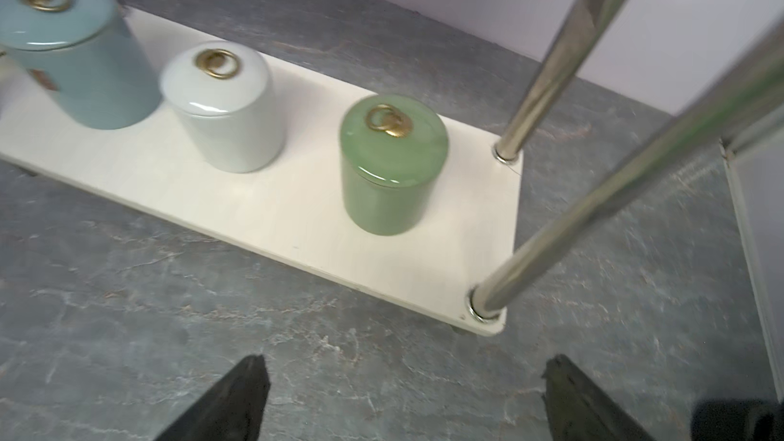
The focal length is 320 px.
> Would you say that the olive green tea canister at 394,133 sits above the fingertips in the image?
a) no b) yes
b)
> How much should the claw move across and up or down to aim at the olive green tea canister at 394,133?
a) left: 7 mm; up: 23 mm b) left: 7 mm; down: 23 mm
a)
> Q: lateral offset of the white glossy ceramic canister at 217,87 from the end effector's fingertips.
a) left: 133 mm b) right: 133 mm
a)
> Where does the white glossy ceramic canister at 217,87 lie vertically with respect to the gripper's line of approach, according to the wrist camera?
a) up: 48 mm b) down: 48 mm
a)
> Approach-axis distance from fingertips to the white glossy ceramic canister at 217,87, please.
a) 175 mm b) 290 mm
a)
